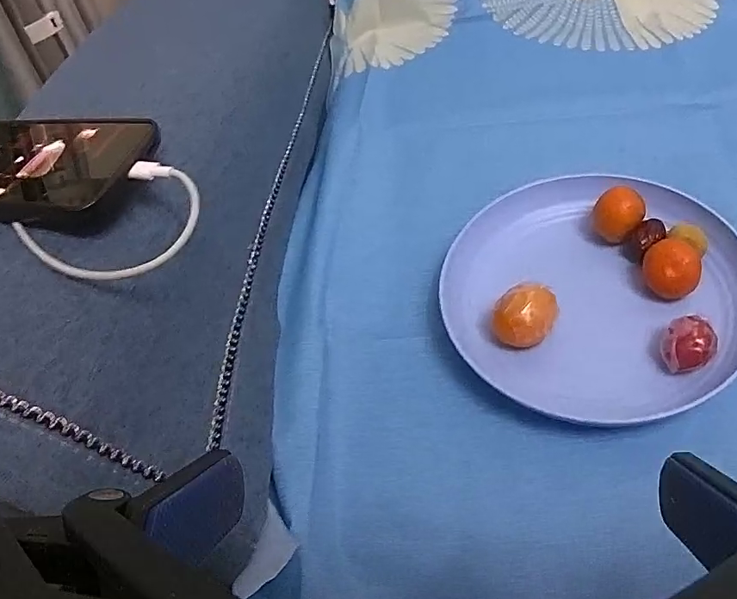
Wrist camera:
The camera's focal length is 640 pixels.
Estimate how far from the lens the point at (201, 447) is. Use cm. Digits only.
30

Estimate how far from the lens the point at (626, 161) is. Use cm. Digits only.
46

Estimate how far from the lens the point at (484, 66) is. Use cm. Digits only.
59

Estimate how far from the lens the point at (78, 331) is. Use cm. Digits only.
27

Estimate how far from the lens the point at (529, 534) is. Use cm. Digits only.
30

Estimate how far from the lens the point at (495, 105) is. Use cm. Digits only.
54

